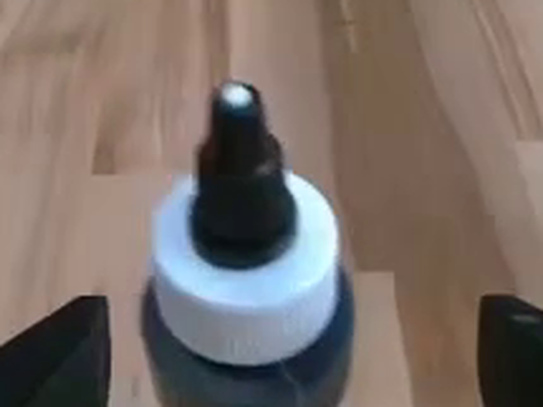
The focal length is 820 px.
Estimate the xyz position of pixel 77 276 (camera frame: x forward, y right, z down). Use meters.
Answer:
(0.227, -0.055, 0.020)

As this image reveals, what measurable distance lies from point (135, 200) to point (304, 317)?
14.1 cm

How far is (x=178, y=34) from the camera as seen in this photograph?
297 millimetres

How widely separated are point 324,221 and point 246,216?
0.053 ft

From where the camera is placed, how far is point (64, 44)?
0.294 meters

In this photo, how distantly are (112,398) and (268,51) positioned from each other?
14.0 centimetres

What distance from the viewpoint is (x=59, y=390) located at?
0.081 metres

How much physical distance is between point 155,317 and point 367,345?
0.101 m

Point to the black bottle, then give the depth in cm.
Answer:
(246, 350), 11.3 cm

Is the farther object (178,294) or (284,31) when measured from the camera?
(284,31)

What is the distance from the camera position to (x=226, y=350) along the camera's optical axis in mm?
113

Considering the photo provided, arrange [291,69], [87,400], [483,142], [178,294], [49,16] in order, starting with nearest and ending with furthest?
[87,400] → [178,294] → [483,142] → [291,69] → [49,16]

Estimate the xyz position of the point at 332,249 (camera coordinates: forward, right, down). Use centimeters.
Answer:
(11.5, 0.8, 0.6)

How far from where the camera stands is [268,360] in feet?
0.377

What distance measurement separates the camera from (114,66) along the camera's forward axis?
11.26 inches

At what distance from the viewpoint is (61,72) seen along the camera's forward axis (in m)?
0.284

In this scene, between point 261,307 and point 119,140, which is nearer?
point 261,307

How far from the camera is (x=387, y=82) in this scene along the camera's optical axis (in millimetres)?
278
